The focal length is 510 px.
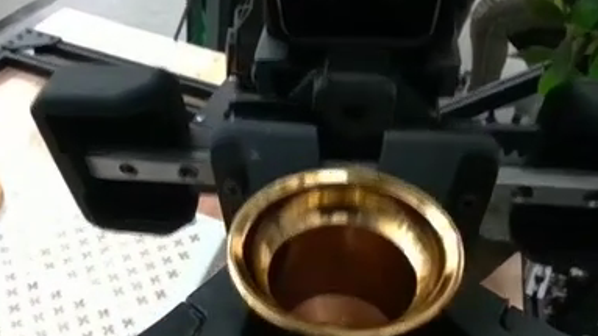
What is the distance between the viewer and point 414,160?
0.421 ft

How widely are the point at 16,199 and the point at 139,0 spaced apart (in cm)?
275.2

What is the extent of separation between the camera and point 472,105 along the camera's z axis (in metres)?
0.566

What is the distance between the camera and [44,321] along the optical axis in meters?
0.279

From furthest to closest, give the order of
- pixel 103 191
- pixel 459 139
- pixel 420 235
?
pixel 103 191 → pixel 459 139 → pixel 420 235

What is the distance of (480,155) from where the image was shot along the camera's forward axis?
127 millimetres

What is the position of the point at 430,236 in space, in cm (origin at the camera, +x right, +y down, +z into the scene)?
(2.1, 1.1, 8.1)

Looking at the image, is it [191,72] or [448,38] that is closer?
[448,38]

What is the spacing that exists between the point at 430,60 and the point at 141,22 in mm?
2738

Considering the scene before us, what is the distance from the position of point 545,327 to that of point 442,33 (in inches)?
3.96

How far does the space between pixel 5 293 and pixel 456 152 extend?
0.906 ft

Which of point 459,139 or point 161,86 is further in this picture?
point 161,86

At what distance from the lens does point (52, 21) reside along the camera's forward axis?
81.6 cm

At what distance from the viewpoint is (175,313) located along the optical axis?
0.072 m

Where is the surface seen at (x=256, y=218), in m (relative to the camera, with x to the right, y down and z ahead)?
(-0.007, 0.008, 0.082)

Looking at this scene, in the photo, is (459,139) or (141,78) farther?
(141,78)

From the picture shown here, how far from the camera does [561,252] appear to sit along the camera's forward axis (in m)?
0.162

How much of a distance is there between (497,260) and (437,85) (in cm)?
41.1

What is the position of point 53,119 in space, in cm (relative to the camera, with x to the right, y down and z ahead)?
(-7.2, -1.4, 14.6)

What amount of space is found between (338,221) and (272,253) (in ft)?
0.042

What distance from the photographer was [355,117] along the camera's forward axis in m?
0.151

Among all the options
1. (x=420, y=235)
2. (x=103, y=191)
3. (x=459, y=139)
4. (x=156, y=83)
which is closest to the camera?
(x=420, y=235)

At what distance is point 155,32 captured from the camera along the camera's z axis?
2.594m
